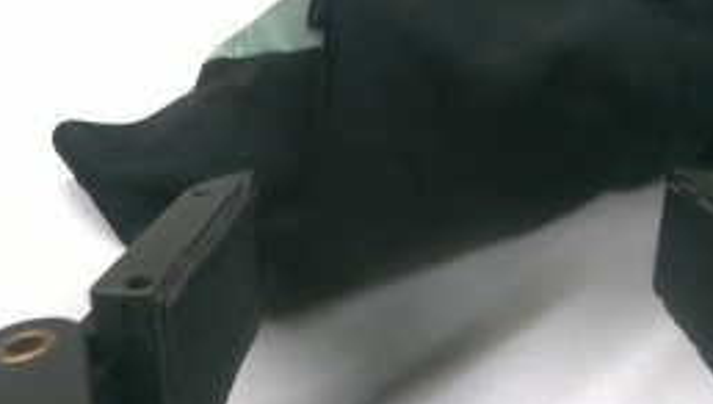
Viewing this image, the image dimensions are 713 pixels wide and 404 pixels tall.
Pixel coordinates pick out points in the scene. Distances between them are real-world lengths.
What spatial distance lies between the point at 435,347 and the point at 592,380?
3.6cm

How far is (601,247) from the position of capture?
0.157m

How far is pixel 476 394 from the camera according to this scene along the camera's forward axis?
0.433ft

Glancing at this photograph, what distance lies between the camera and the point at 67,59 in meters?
0.208

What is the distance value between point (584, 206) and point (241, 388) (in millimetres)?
102

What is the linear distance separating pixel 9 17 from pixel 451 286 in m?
0.189

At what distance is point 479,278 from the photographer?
15.1 cm

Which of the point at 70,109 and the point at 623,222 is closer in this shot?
the point at 623,222

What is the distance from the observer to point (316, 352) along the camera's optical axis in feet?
0.456

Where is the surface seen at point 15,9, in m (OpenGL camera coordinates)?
(-0.126, 0.071, -0.227)

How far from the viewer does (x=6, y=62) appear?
0.207 metres

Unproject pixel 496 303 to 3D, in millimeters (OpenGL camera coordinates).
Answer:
(34, -25, -146)

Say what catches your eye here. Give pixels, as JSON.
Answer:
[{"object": "black garment", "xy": [504, 78]}]

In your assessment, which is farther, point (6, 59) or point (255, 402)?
point (6, 59)

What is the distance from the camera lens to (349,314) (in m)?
0.142

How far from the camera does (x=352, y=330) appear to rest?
14.2cm

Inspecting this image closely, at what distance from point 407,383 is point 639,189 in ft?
0.294

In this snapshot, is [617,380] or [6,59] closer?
[617,380]
